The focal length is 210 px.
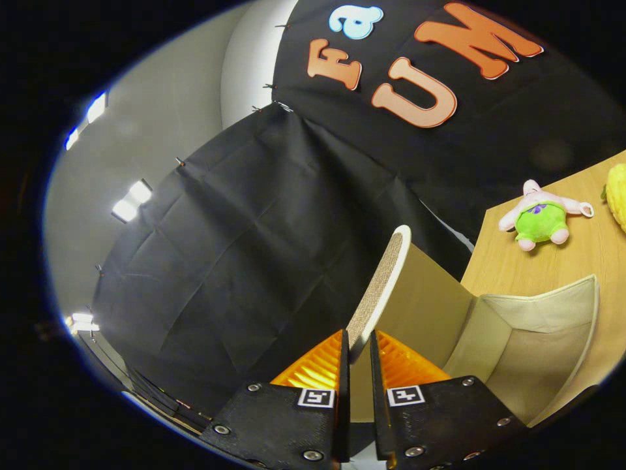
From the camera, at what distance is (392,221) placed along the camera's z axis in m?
0.985

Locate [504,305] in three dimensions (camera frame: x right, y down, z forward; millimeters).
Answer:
(269, 118, 199)

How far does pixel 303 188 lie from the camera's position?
0.981 meters

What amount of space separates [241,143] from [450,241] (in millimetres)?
1321

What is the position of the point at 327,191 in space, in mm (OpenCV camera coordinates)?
(60, -231, 977)

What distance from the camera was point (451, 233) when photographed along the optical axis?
3.199ft

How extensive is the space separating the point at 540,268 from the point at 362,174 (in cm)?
92.1

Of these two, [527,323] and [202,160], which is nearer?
[527,323]

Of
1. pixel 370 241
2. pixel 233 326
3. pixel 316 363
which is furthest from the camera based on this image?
pixel 370 241

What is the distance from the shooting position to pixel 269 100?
4.462 feet

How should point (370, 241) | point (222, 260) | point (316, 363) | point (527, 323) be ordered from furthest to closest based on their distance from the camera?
point (370, 241) > point (222, 260) > point (527, 323) > point (316, 363)

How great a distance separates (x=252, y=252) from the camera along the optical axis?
84.5cm

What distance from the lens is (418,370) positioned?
7.2 cm

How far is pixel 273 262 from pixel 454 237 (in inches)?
36.61

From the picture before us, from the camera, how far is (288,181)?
3.272ft

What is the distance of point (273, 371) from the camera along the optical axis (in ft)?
2.150

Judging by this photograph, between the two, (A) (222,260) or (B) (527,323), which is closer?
(B) (527,323)

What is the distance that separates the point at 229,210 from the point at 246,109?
5.387ft

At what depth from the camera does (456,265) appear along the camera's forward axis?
0.939 meters

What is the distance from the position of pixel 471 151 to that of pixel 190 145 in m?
3.506

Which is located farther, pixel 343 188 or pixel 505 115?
pixel 343 188

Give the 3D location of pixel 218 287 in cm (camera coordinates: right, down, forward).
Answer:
(-38.5, 22.7, 76.9)

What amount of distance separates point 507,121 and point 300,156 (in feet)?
3.177
